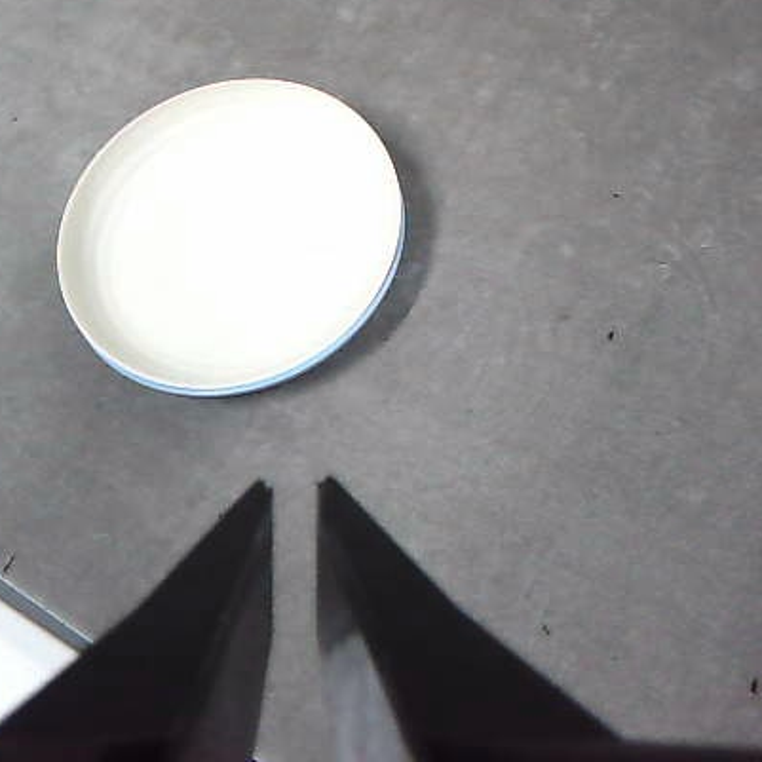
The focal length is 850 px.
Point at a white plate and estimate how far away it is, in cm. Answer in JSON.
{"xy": [230, 244], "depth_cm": 50.5}
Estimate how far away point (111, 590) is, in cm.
42.6
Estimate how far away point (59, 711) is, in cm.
7.0
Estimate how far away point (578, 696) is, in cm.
35.8
